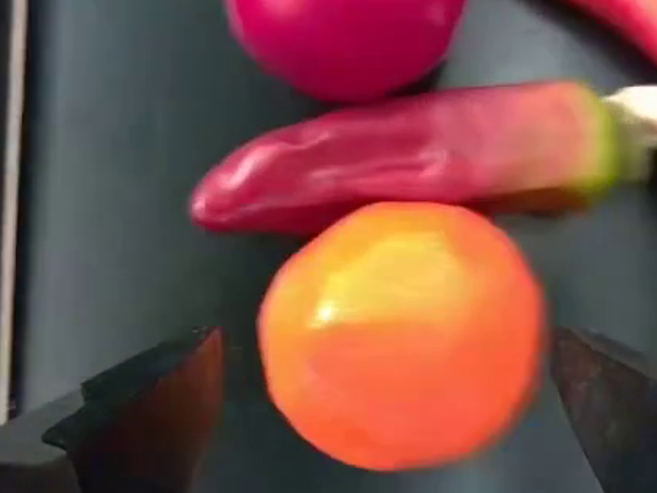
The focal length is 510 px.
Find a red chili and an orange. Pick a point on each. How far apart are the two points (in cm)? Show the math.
Red chili: at (408, 153), depth ~ 14.3 cm
Orange: at (400, 336), depth ~ 10.9 cm
Offset in the image plane ~ 4.7 cm
Depth offset = 14.3 - 10.9 = 3.4 cm
Straight-line distance = sqrt(offset in the image plane**2 + depth offset**2) = sqrt(4.7**2 + 3.4**2) = 5.8 cm
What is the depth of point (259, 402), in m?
0.187
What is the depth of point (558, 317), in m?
0.169
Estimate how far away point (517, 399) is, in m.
0.119
